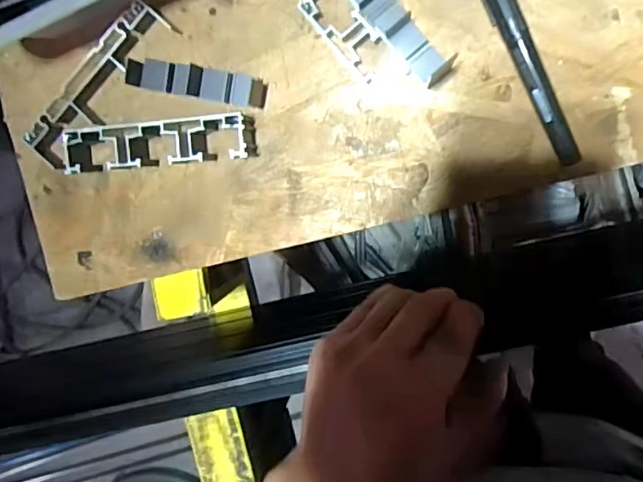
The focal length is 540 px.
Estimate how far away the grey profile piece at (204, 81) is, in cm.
40.1
